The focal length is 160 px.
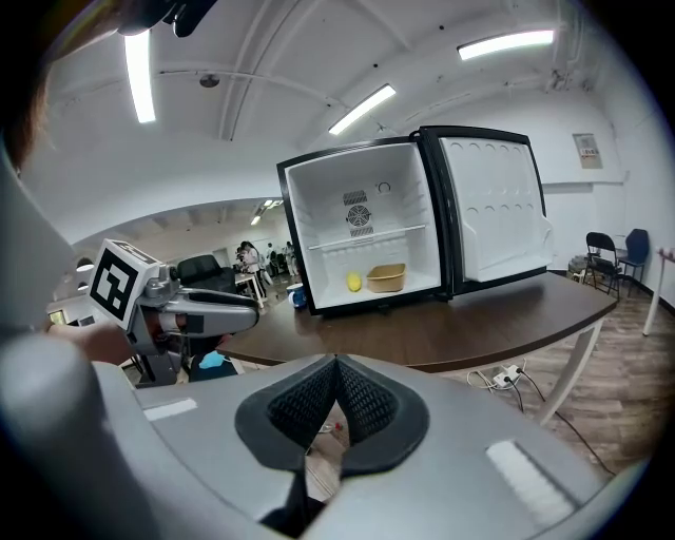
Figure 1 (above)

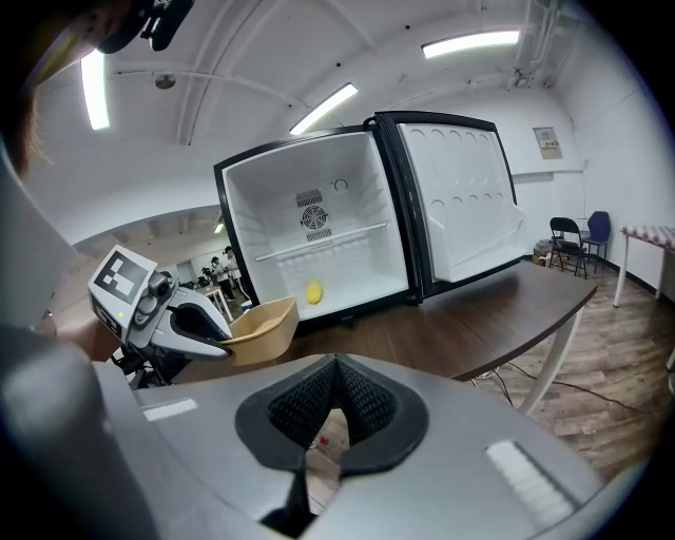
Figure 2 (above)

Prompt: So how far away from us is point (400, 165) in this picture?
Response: Approximately 30.3 cm.

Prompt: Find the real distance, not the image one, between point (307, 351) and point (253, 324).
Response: Roughly 13.3 cm.

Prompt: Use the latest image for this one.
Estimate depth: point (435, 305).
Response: Roughly 37.3 cm from the viewpoint.

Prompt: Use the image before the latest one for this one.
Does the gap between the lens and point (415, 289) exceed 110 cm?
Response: No.

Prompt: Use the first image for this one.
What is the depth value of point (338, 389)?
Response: Looks like 9.5 cm.

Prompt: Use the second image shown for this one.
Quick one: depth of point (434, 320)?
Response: About 31.8 cm.

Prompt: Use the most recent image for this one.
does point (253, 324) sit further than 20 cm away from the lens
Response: Yes.

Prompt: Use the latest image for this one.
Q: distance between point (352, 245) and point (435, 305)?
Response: It comes to 34.6 cm.

